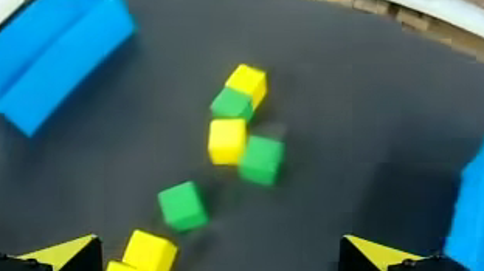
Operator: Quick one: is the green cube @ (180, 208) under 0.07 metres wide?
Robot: yes
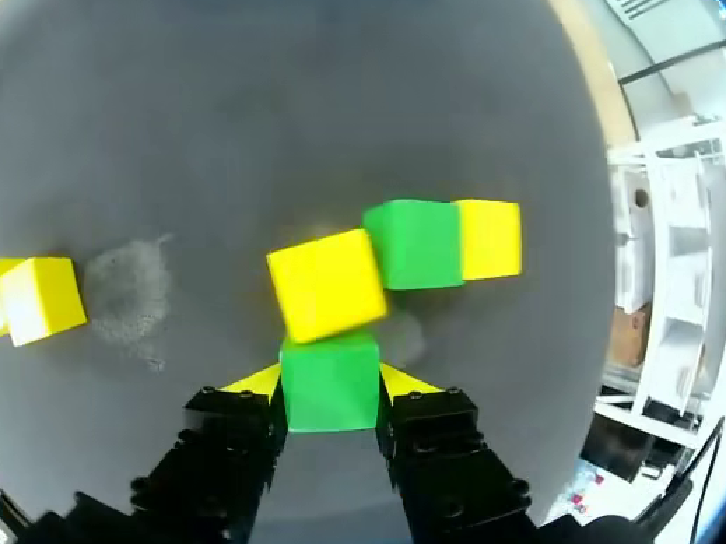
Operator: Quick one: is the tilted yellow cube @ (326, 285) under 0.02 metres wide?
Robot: no
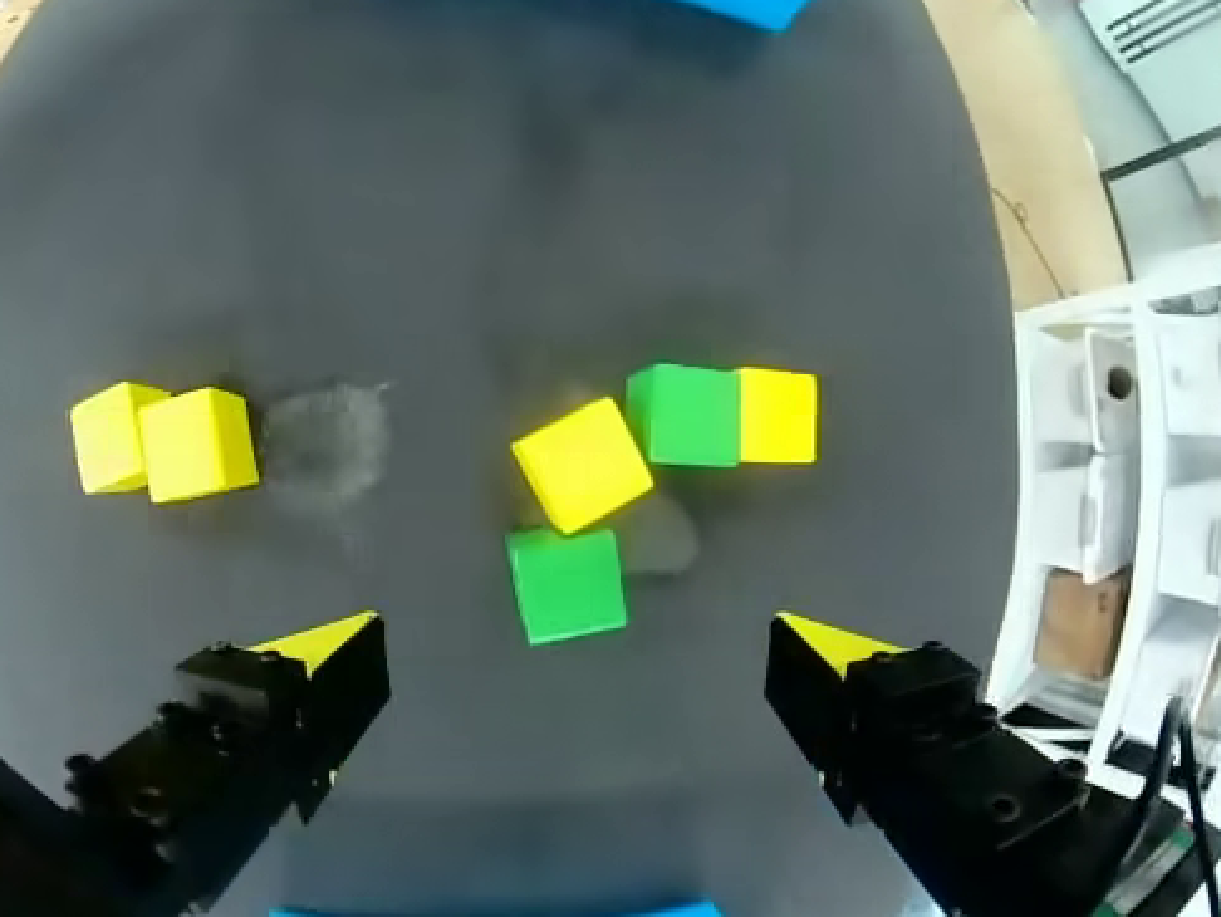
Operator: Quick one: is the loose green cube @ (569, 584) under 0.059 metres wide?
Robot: yes
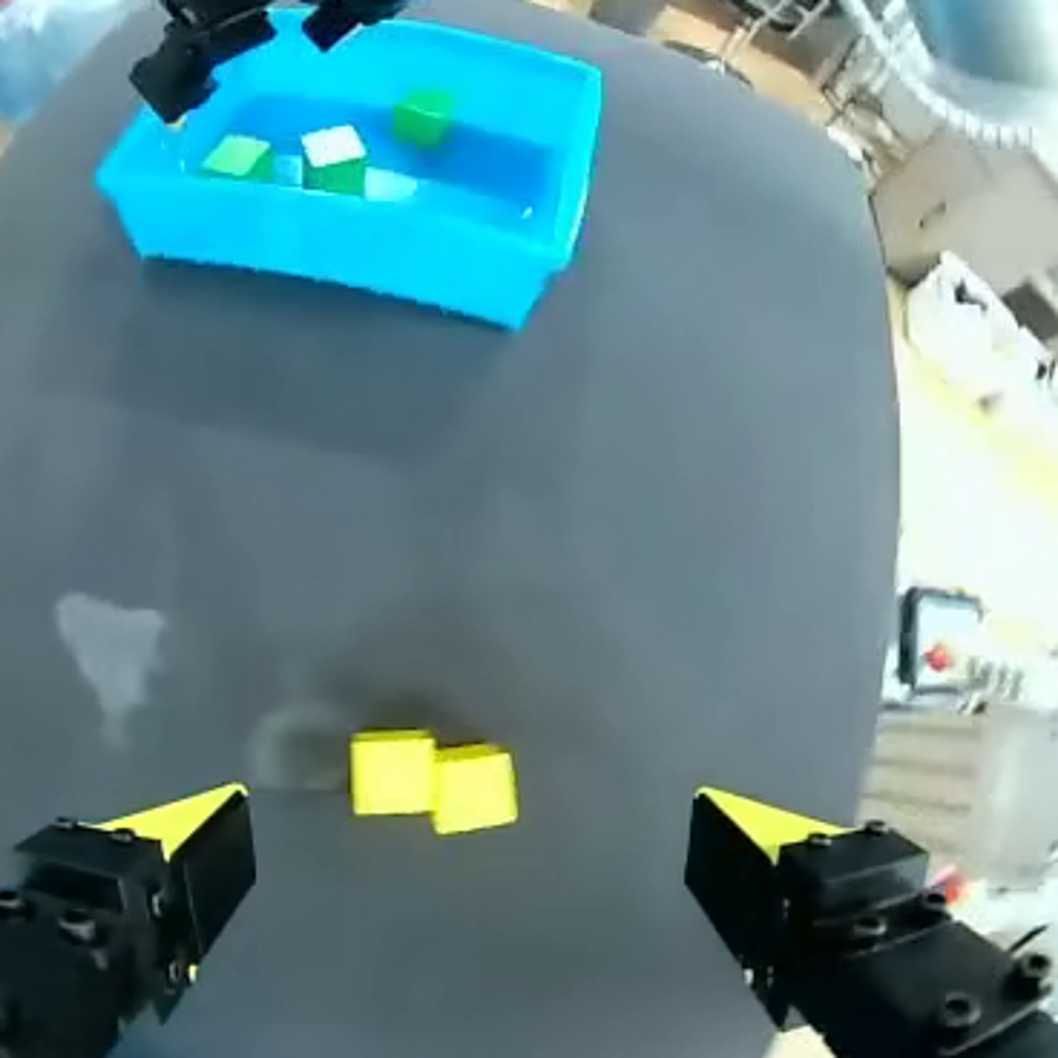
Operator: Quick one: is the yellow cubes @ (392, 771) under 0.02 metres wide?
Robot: no
